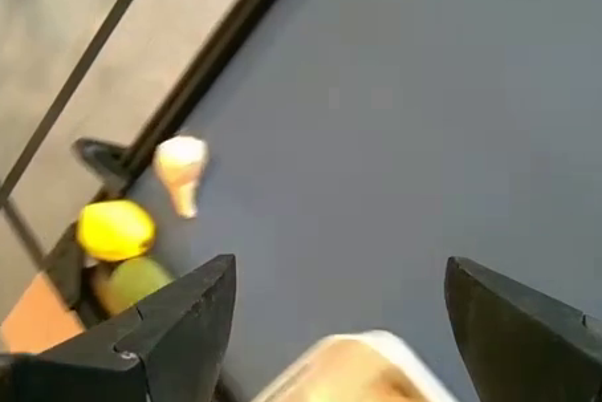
Q: Turn the image upside down: which of the garlic bulb or the lime would now appear lower?
A: the garlic bulb
Q: To approach the garlic bulb from its side facing away from the gripper, should you come in from the right or left, in the camera's view?
A: left
Q: If the photo is revealed on screen with a downward wipe, which of the garlic bulb or the lime shows up first?
A: the garlic bulb
